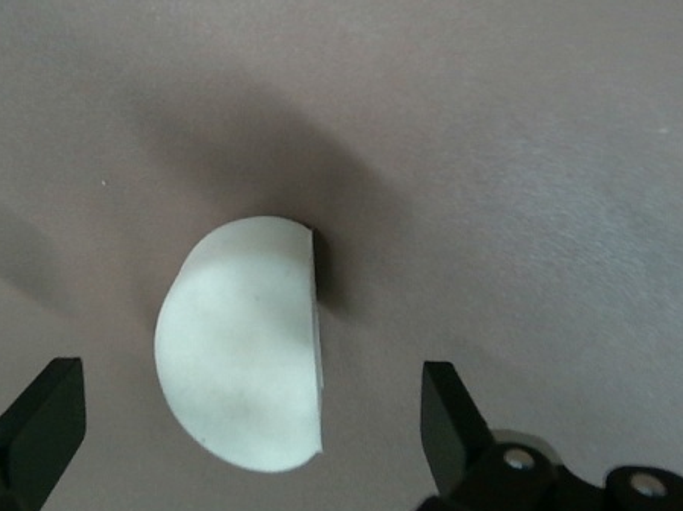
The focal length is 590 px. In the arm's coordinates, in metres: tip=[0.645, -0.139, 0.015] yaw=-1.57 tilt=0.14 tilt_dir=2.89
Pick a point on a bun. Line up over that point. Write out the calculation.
Bun: pixel (242, 344)
Spot straight below the gripper: (252, 396)
Gap right in the picture ≈ 0.000 m
Gap up in the picture ≈ 0.022 m
Picture right, in the arm's axes = (cos(yaw), sin(yaw)) = (cos(-1.57), sin(-1.57)) = (0.001, -1.000)
Picture up, in the arm's axes = (-sin(yaw), cos(yaw)) = (1.000, 0.001)
Move = gap right × picture right + gap up × picture up = 0.000 × (0.001, -1.000) + 0.022 × (1.000, 0.001) = (0.022, 0.000) m
Goal = tip + move = (0.645, -0.139) + (0.022, 0.000) = (0.667, -0.139) m
Distance to move = √(0.022² + 0.000²) = 0.022 m
Lined up before the move (within 0.02 m)? 0.022 ≥ 0.02, so no
